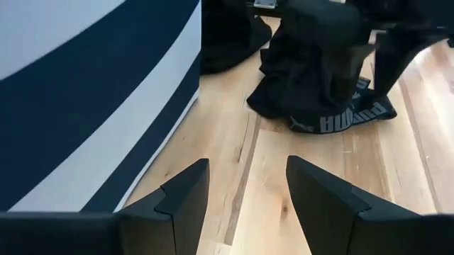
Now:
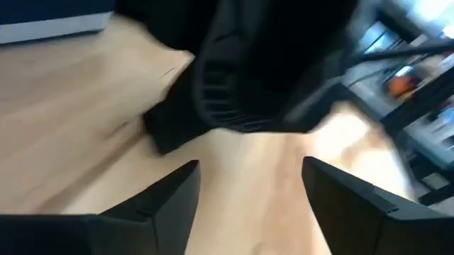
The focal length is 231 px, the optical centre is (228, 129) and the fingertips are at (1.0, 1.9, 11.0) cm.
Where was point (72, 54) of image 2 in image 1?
[195, 122]
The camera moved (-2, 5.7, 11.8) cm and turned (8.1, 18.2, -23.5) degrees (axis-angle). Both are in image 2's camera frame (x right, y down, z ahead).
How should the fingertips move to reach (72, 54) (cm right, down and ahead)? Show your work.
In image 1: (195, 122)
Lens distortion: small
With the camera's turn undone = (195, 122) rotated by (-8.1, -18.2, 23.5) degrees = (115, 125)
Parallax in y = 125 - 54 = 71 px
Pixels from centre = 125 - 129 = -4 px
Depth = (focal length * move down - pixels from centre * move ahead) / parallax = (231 * 5.7 - (-4) * 11.8) / 71 = (1316.7 - (-47.2)) / 71 = 1363.9 / 71 = 19.2 cm
Right of the camera ~ -13.2 cm
Down from the camera ~ -6.4 cm
From the fingertips = (right, down, depth) - fingertips = (-13.2, -6.4, 19.2) - (1.0, 1.9, 11.0) = (-14.2, -8.3, 8.2) cm
Would closing now pinch that exact spot? no
